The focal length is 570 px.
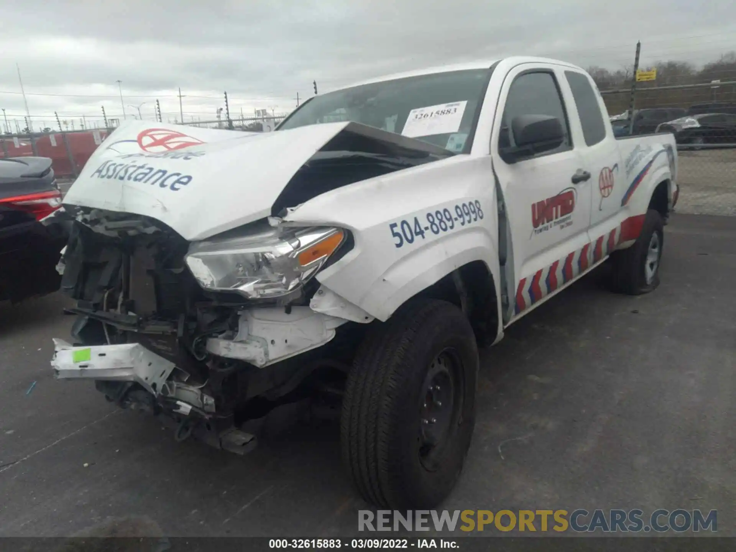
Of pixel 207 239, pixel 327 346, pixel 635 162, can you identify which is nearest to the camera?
pixel 207 239

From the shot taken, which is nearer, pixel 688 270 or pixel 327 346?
pixel 327 346

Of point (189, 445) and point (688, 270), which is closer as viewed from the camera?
point (189, 445)

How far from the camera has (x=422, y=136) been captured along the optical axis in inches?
121

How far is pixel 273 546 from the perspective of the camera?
2295mm

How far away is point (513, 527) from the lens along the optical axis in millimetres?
2352

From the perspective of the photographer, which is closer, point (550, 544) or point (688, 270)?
point (550, 544)

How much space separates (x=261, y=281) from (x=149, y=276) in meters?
0.49

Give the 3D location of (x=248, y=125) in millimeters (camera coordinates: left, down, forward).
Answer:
(3002, -3770, 14352)

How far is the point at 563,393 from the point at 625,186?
1918 millimetres

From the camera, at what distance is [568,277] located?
12.3ft

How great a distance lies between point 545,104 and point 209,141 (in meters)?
2.10

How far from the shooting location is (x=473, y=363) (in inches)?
102

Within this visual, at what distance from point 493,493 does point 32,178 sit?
4.30 meters

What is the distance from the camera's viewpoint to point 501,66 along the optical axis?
332 cm

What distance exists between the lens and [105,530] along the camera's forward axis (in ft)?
7.91

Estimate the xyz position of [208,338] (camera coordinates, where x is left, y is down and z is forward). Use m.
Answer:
(0.58, 0.23, 2.06)

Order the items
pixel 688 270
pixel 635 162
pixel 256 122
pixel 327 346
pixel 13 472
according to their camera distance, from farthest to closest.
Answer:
pixel 256 122 → pixel 688 270 → pixel 635 162 → pixel 13 472 → pixel 327 346

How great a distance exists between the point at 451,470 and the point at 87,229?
1.87 m

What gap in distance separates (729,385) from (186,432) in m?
3.09

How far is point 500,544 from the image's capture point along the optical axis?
2.26 meters

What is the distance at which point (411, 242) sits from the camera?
7.17 feet

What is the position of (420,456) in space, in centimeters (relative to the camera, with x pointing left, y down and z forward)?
(-22, 75, 236)
